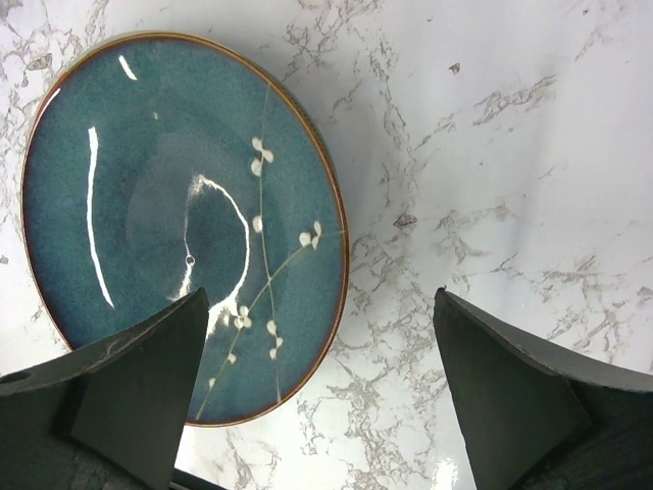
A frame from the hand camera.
### Checking: how far is point (15, 158) from my camera right now (centimeters)? Answer in JSON.
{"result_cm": 31.0}

### please estimate depth for point (512, 351)
In centimeters, please. Answer in JSON.
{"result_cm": 8.8}

### Which is the far one, point (392, 455) or point (130, 468)? Answer in JSON.
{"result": "point (392, 455)"}

### Does point (235, 363) lie beyond 40 centimetres of the camera? Answer in JSON.
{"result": false}

### Does the gap between the lens and point (251, 307) exceed 43 centimetres? Answer in JSON.
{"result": false}

### Could you check if point (406, 86) is closer to the camera than 9.4 centimetres? Answer in JSON.
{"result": false}

### Let me check the distance from point (392, 455) to point (15, 158). In centimeters, please. Answer in JSON.
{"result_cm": 35.5}

